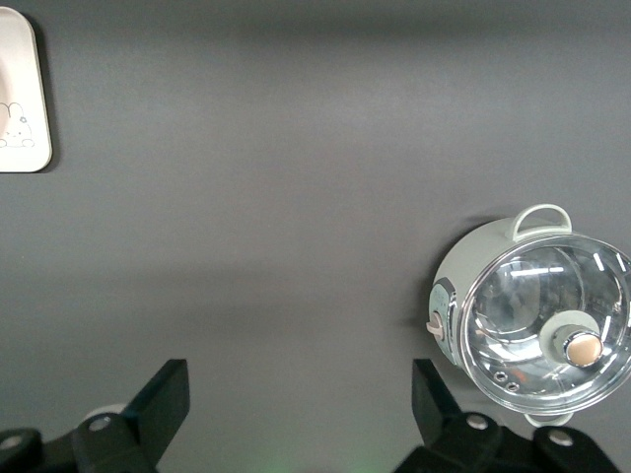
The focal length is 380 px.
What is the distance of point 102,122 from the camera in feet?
1.811

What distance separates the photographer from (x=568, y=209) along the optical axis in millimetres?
572

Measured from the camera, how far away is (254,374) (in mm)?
633

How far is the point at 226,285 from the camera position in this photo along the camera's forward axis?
1.971 ft

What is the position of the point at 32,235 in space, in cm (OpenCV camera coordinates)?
(-44.5, -0.5, 58.7)

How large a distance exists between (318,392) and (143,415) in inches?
22.22

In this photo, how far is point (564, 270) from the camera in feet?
1.738

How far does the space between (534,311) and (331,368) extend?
0.322 meters

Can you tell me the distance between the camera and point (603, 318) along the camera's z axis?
0.509 meters

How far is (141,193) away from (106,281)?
155 millimetres

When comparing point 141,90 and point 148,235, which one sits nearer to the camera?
point 141,90

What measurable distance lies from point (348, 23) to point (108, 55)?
0.340m

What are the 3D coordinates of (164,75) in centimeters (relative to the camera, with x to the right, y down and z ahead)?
(-21.9, -23.1, 53.8)

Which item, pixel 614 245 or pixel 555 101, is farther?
pixel 614 245

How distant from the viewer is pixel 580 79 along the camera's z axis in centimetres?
53.4

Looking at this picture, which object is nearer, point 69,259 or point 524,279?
point 524,279

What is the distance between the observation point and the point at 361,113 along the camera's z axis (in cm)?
54.6

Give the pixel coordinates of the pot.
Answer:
[537, 315]
